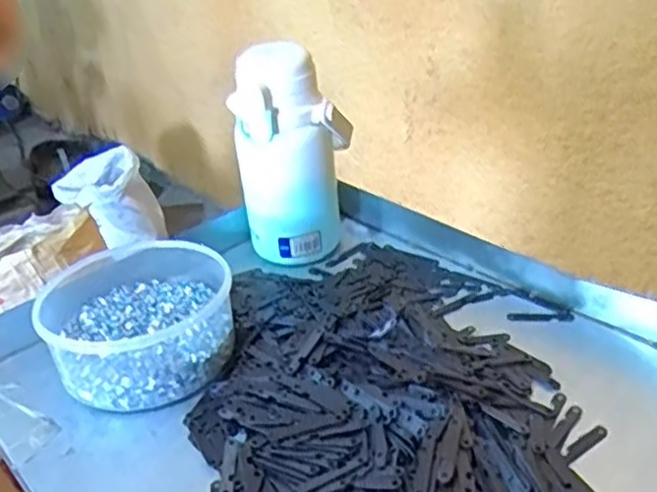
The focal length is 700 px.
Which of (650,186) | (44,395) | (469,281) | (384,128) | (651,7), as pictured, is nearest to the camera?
(44,395)

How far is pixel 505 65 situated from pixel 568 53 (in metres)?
0.146

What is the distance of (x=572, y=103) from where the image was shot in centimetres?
134.7

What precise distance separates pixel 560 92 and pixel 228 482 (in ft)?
3.748

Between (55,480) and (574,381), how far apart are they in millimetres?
369

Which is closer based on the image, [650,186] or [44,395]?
[44,395]

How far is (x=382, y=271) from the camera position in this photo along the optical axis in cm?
65.9

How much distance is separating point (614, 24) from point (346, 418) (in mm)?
1008

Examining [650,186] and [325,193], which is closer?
[325,193]

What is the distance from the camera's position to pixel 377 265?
0.669 metres

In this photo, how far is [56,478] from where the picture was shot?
48.0 cm

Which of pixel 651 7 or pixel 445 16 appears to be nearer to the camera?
pixel 651 7

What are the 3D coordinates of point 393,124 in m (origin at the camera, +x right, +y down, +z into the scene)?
(0.168, -0.312, 1.804)

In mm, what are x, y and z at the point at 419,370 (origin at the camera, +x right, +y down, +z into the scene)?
(65, 89, 505)

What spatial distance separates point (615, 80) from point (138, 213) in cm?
156.5

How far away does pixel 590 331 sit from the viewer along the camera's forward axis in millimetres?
551

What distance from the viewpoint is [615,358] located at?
520mm

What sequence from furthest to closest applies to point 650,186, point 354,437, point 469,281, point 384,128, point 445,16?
1. point 384,128
2. point 445,16
3. point 650,186
4. point 469,281
5. point 354,437

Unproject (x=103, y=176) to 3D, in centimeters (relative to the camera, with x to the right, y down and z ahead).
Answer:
(-74.0, -22.8, 231.2)

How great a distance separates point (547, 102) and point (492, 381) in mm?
1024

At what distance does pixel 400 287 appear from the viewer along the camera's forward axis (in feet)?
2.076

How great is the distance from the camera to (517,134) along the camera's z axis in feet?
4.868

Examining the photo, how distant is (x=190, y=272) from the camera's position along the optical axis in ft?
2.160
